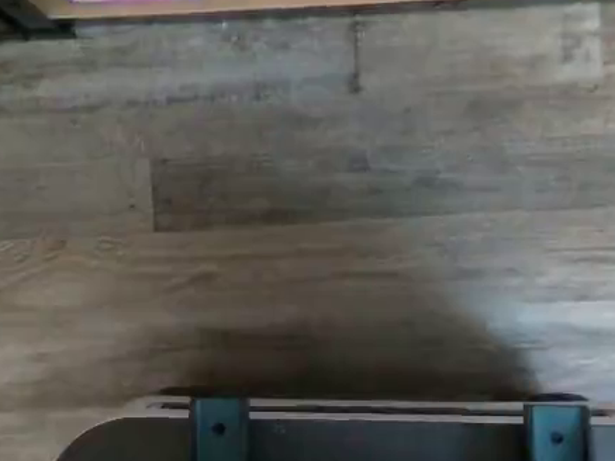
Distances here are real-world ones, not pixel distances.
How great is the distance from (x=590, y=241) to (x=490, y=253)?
0.349 ft

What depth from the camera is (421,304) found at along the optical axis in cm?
93.8

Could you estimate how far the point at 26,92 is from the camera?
96.6cm

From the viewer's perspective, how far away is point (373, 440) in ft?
2.028

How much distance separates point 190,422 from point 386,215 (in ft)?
1.377

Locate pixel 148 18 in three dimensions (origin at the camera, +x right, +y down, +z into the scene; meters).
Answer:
(-0.181, -0.241, 0.963)

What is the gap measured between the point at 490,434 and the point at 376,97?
1.477 ft

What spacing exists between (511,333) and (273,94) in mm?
372

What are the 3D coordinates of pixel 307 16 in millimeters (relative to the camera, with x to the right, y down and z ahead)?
(0, -241, 957)

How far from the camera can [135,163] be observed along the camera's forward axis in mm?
958

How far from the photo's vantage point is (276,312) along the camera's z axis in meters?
0.944

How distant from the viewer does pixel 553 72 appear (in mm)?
946

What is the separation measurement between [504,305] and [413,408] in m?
0.303

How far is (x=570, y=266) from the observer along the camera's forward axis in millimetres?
935

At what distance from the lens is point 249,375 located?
942 millimetres

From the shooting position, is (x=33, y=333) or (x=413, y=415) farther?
(x=33, y=333)

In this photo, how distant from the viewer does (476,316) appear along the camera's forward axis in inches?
36.82

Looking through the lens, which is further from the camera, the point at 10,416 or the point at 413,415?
the point at 10,416

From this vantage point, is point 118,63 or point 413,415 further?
point 118,63

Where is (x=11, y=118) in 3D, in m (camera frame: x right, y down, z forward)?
(-0.339, -0.128, 0.965)

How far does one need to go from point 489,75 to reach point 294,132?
0.222m
